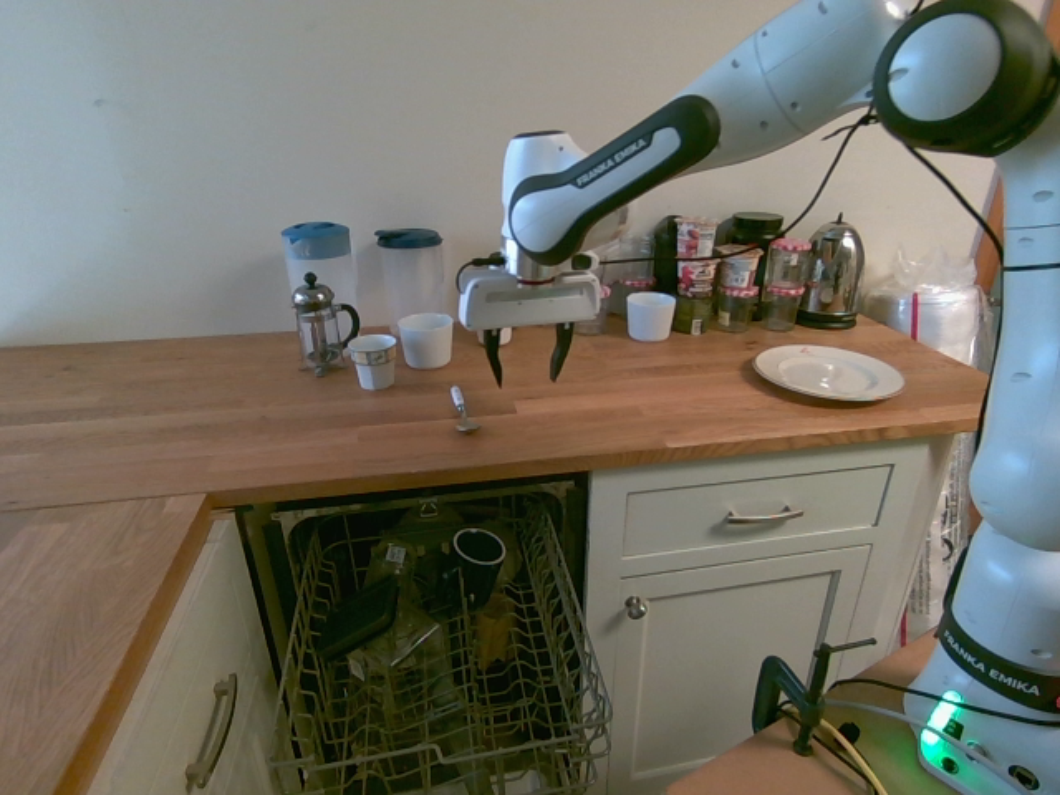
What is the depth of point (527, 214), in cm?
72.0
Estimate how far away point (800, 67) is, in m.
0.577
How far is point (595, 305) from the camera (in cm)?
94.5
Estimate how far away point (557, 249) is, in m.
0.724
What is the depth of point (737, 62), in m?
0.607
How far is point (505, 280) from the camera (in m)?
0.886
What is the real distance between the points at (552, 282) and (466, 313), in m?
0.124
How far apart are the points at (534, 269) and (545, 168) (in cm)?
12.6
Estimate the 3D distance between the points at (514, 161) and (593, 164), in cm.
17.4
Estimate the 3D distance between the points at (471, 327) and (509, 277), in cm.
8.5
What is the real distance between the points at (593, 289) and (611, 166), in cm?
27.8
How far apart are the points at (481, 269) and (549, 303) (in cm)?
10.7
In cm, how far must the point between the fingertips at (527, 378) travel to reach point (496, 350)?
7.9
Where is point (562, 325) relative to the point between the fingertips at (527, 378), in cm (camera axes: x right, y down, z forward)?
5.0, -7.5, -3.9
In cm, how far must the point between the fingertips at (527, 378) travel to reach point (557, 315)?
11.2
